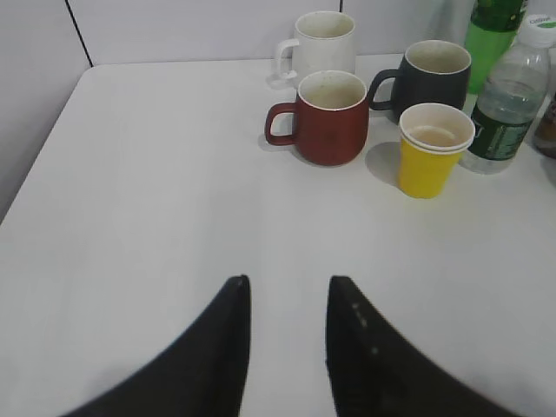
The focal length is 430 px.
> Please report the distance between the lens and point (275, 219). Report lengths in cm. Tell me briefly.
It's about 45.2 centimetres away.
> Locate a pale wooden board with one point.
This image doesn't seem to have a pale wooden board in it.
> Depth check: is the tabletop at (157, 192) in front of point (456, 382) from the camera's point of view?
no
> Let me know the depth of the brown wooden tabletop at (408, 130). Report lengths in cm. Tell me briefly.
I don't see a brown wooden tabletop.
